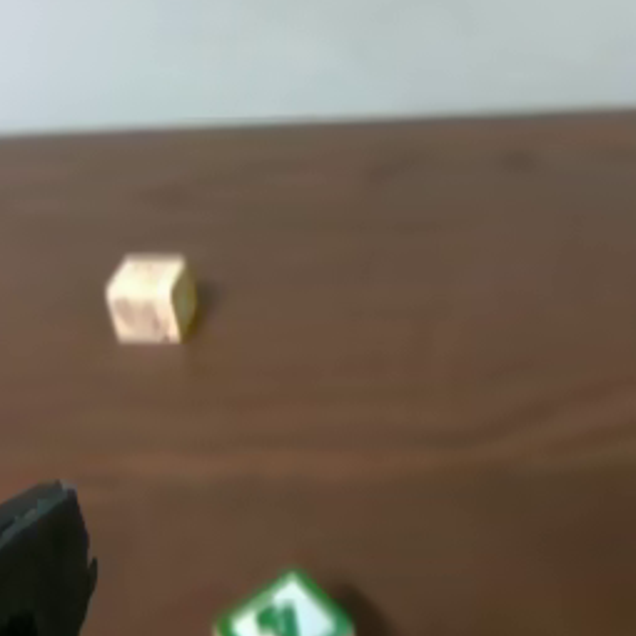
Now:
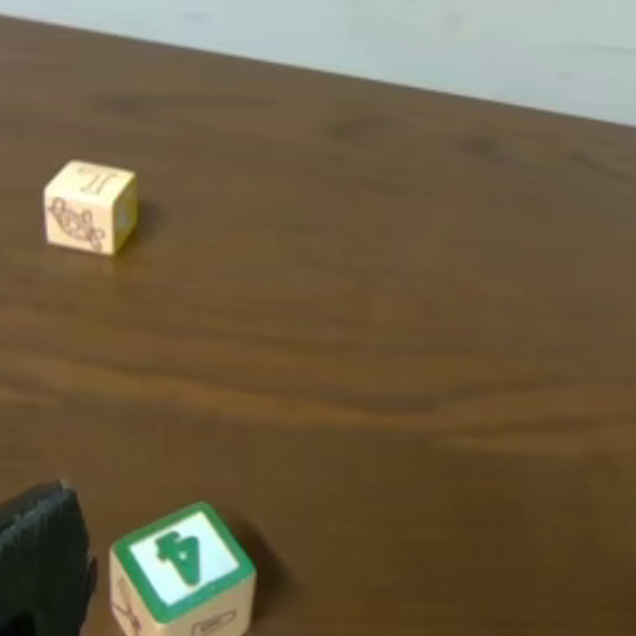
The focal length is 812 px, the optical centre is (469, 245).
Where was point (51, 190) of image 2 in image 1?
[112, 291]
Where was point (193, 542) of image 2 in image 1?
[290, 612]
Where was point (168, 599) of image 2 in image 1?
out of view
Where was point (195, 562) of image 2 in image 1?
[294, 632]
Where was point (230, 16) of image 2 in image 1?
[254, 86]
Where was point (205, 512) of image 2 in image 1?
[298, 581]
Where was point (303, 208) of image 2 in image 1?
[352, 258]
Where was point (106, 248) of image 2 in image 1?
[172, 336]
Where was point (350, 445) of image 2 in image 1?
[433, 485]
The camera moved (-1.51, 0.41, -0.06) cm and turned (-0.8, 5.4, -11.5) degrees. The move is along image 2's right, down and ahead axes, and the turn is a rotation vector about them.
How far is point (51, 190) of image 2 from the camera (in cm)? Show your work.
Same point in image 1: (112, 291)
Lens distortion: small
Corrected for the turn = (112, 291) rotated by (0.8, -5.4, 11.5) degrees = (16, 198)
Disparity in x = 16 − 51 = -35 px
Pixels from centre = 16 − 469 = -453 px
Depth = (focal length × move right − pixels from centre × move ahead) ÷ disparity = (812 × (-1.51) − (-453) × (-0.06)) ÷ (-35) = (-1226.12 − 27.18) ÷ (-35) = -1253.3 ÷ (-35) = 35.8 cm
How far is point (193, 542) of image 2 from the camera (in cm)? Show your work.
Same point in image 1: (290, 612)
Lens distortion: small
Corrected for the turn = (290, 612) rotated by (0.8, -5.4, 11.5) degrees = (139, 558)
Disparity in x = 139 − 193 = -54 px
Pixels from centre = 139 − 469 = -330 px
Depth = (focal length × move right − pixels from centre × move ahead) ÷ disparity = (812 × (-1.51) − (-330) × (-0.06)) ÷ (-54) = (-1226.12 − 19.8) ÷ (-54) = -1245.92 ÷ (-54) = 23.1 cm
